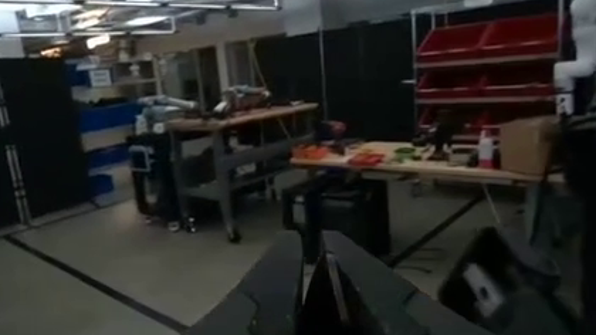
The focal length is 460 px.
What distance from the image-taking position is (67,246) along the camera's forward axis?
370.5 cm

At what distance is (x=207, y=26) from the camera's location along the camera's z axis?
18.843 ft

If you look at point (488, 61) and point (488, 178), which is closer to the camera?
point (488, 178)

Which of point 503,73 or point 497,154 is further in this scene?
point 503,73

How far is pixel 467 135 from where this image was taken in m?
3.59

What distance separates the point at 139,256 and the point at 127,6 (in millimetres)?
3369

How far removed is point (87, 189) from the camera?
183.59 inches

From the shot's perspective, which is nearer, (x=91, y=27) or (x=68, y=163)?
(x=68, y=163)

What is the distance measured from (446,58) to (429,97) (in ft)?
1.38

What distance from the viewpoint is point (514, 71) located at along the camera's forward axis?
13.695ft

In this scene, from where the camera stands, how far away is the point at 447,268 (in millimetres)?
2862

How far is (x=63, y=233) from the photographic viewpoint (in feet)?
13.15

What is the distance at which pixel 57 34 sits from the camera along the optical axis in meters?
5.25

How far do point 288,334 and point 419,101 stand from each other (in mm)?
4551

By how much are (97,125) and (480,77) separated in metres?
3.88

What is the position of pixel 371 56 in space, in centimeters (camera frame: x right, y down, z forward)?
(75.6, -116.1, 485.9)

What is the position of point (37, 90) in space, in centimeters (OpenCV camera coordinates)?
(-251.2, -74.5, 429.6)

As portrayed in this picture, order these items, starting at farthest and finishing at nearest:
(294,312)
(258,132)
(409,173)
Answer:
(258,132) → (409,173) → (294,312)

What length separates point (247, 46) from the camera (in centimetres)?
535.3

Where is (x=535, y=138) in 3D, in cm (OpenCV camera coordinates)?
(134.3, -16.4, 266.0)

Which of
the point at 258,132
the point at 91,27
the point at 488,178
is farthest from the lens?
the point at 91,27

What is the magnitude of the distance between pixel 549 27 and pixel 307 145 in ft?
7.84

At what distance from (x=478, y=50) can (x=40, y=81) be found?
4.16 meters
